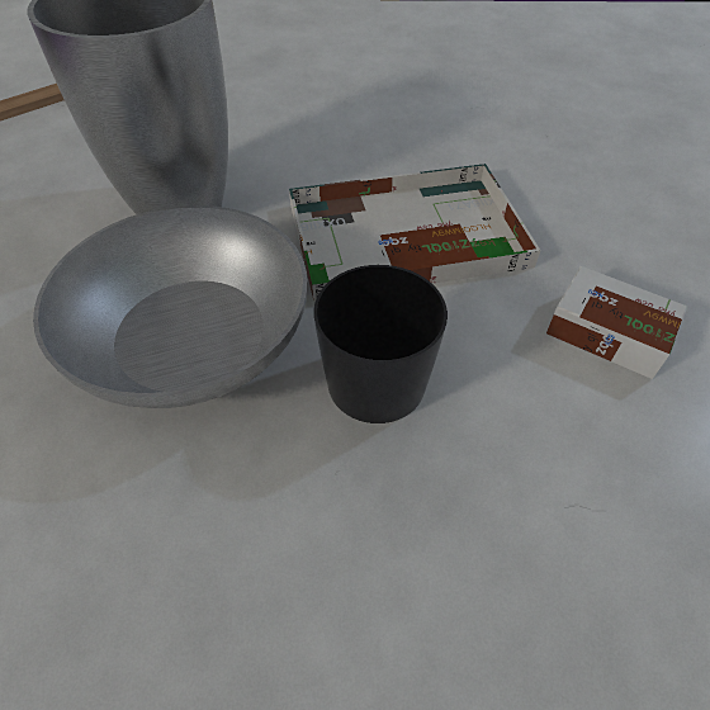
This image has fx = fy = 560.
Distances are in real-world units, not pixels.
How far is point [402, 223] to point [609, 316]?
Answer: approx. 135 millimeters
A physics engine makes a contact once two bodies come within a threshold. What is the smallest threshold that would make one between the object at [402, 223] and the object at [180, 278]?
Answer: approx. 16 millimeters
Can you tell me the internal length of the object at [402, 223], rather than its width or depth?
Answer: approx. 126 millimeters
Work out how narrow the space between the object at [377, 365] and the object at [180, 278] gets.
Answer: approx. 9 millimeters
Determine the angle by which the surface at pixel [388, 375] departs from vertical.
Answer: approx. 4°
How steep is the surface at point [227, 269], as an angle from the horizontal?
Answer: approx. 39°
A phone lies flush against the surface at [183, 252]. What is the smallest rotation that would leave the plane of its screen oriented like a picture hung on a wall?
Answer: approx. 44°
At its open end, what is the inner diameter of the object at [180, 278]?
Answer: approx. 118 millimeters
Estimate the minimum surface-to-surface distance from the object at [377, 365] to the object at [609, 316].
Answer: approx. 68 millimeters
